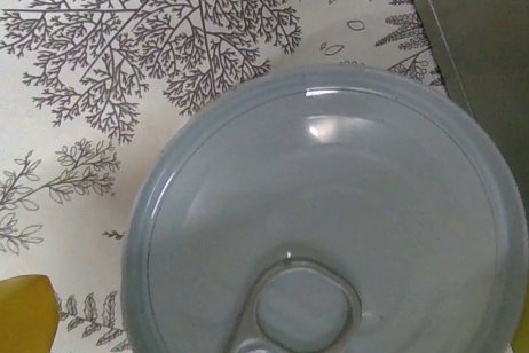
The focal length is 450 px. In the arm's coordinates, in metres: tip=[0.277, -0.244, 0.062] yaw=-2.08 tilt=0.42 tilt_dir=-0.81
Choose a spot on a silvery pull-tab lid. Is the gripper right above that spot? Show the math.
Silvery pull-tab lid: pixel (328, 242)
Going straight down, the gripper lands at: (278, 292)
Offset right in the image ~ 0.007 m
Offset up in the image ~ 0.016 m
Image right, in the arm's axes = (cos(yaw), sin(yaw)) = (cos(-2.08), sin(-2.08)) = (-0.487, -0.873)
Image up, in the arm's axes = (-sin(yaw), cos(yaw)) = (0.873, -0.487)
Move = offset right * image right + offset up * image up = 0.007 * (-0.487, -0.873) + 0.016 * (0.873, -0.487) = (0.011, -0.014) m
New position = tip + move = (0.277, -0.244) + (0.011, -0.014) = (0.288, -0.258) m
Length of the move = sqrt(0.011**2 + (-0.014)**2) = 0.018 m
Lined up (within 0.02 m)? 0.018 < 0.02, so yes
